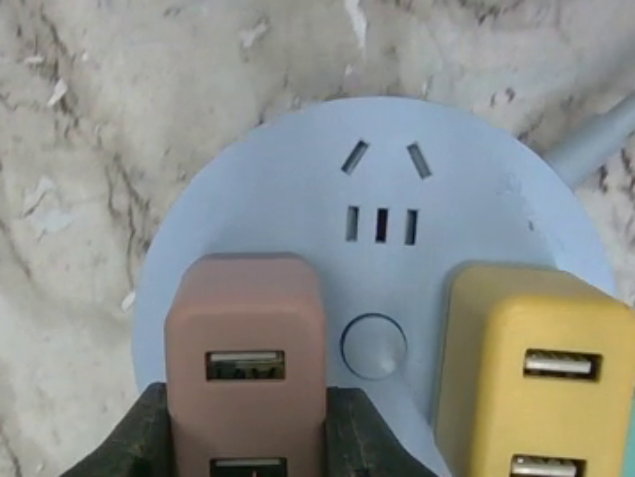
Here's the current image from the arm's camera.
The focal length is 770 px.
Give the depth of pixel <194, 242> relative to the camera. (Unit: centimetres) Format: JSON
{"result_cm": 16.4}
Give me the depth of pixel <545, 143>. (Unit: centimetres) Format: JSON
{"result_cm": 19.4}
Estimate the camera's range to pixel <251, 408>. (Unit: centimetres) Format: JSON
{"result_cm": 12.2}
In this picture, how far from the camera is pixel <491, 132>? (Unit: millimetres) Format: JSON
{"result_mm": 160}
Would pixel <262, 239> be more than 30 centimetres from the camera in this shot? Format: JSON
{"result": false}
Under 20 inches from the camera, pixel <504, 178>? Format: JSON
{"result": true}
